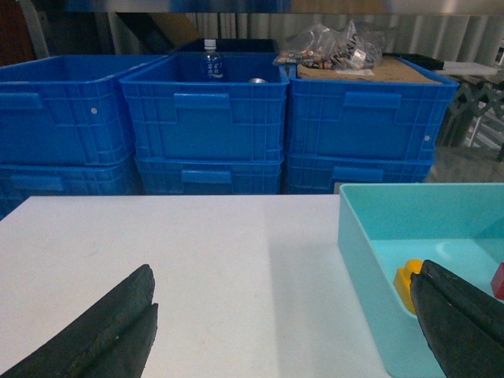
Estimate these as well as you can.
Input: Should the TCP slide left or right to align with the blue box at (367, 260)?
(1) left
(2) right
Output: (2)
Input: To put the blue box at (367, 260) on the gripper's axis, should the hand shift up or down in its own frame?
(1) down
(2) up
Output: (1)
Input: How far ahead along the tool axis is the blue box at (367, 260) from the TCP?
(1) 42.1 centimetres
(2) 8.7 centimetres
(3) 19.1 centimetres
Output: (3)
